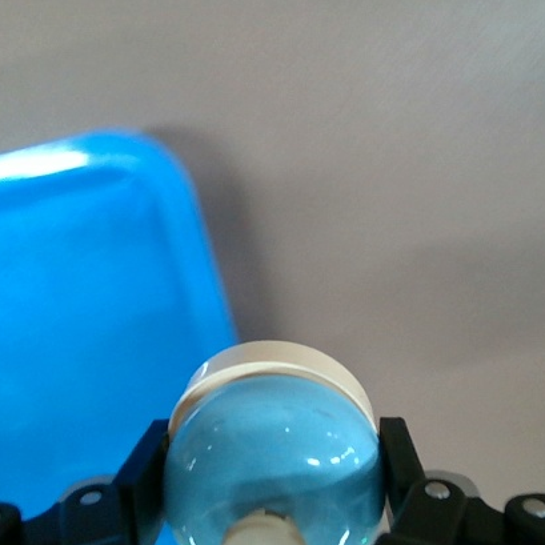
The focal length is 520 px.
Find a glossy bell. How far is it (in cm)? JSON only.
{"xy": [275, 463], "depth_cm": 11.7}
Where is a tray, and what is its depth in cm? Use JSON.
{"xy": [13, 331], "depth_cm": 27.2}
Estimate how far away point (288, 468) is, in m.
0.12
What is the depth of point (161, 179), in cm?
22.3
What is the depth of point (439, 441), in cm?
28.7
